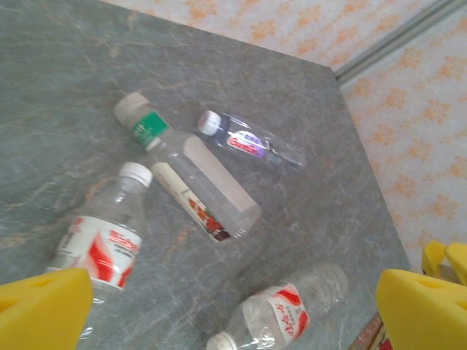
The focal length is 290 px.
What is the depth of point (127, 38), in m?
0.40
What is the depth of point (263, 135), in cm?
41.7
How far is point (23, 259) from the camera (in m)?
0.25
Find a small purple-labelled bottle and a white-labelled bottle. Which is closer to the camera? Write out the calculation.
Small purple-labelled bottle: pixel (232, 133), depth ≈ 38.9 cm
White-labelled bottle: pixel (276, 315), depth ≈ 31.8 cm
Compare the depths: 31.8 < 38.9
Closer: white-labelled bottle
